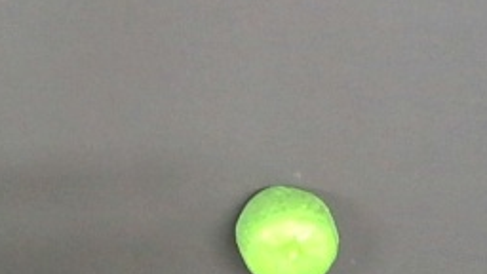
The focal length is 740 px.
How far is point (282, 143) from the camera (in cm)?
57.5
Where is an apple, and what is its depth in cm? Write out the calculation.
Location: (286, 236)
Edges: (242, 260), (331, 215)
Size in the image = √((331 - 242)² + (260 - 215)²) = 100 px
Actual size ≈ 7.2 cm
Distance from the camera = focal length × actual size / size in the image = 740 × 7.2 / 100 = 53.3 cm
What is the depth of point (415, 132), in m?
0.57
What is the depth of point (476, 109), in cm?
56.9
